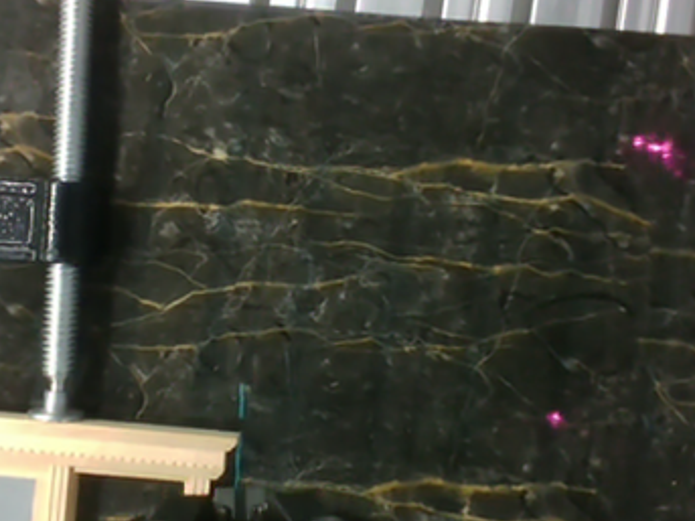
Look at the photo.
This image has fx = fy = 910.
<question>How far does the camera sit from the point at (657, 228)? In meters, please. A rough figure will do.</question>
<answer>0.43</answer>
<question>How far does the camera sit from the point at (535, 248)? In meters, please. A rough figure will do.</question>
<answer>0.43</answer>
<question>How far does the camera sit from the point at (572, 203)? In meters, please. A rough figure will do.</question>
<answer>0.43</answer>
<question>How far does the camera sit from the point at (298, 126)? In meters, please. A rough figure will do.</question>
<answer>0.42</answer>
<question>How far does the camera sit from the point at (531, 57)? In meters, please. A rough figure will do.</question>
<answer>0.43</answer>
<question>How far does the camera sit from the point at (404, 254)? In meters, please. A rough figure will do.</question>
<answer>0.43</answer>
